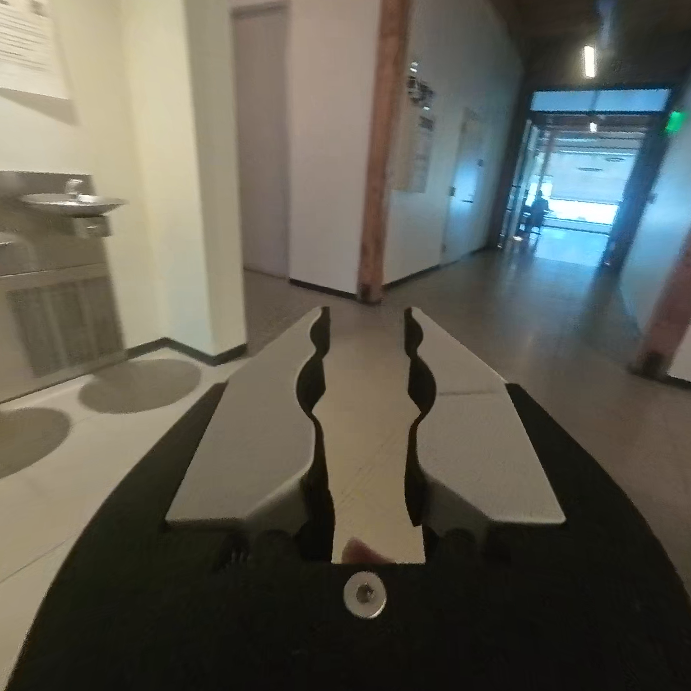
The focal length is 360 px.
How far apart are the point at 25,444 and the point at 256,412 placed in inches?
80.14

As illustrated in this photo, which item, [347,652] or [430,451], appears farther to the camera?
[430,451]

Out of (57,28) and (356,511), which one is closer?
(356,511)

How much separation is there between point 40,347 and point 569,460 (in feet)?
7.934

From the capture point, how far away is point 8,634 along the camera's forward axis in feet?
3.218

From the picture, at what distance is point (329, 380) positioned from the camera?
2.197 metres

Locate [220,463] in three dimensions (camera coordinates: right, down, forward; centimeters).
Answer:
(-2.5, 2.4, 7.5)

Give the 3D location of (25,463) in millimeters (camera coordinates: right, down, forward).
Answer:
(-1238, 460, 1511)

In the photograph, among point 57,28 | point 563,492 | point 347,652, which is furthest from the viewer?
point 57,28

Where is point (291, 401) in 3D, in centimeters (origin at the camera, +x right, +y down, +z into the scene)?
(-1.3, 1.4, 9.0)

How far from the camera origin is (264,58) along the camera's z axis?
339.4cm

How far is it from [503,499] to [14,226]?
228.2 cm

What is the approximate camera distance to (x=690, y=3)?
4.235m

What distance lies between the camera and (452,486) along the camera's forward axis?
0.068 m

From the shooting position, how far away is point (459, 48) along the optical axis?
386.0 centimetres

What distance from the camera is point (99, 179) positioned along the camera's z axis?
1923 mm

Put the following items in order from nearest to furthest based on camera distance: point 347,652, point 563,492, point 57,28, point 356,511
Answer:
point 347,652 → point 563,492 → point 356,511 → point 57,28

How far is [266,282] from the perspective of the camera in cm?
402.4

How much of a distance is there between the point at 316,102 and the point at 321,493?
383.8 centimetres

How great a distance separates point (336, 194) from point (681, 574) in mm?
3343

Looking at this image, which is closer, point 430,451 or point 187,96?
point 430,451

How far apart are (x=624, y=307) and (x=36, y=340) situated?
5.336m

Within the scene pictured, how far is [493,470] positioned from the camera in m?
0.070
